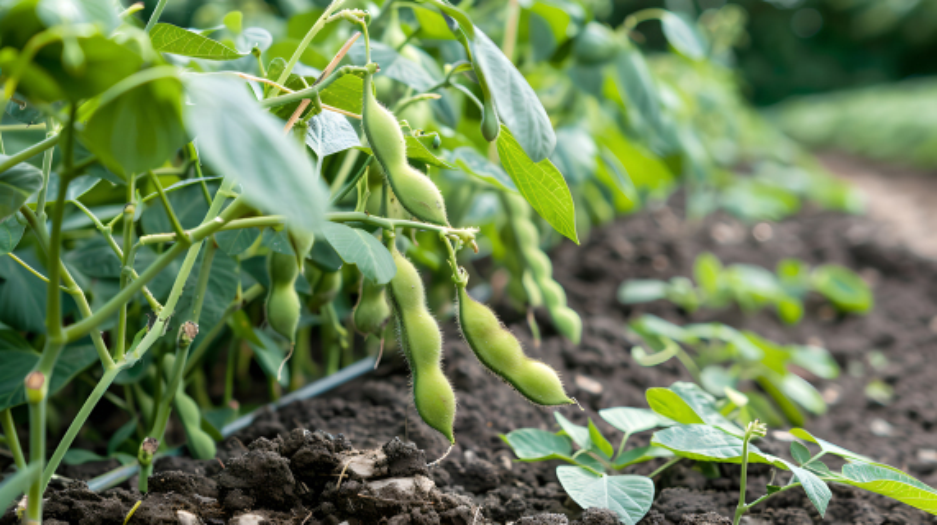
- Does the fuzzy soybean pod at [422, 348] surpass 3 cm in width?
- nope
- How big is the fuzzy soybean pod at [422, 348] along its longest side?
- around 6.9 cm
- Estimate the camera's range to the fuzzy soybean pod at [422, 348].
- around 30.1 cm
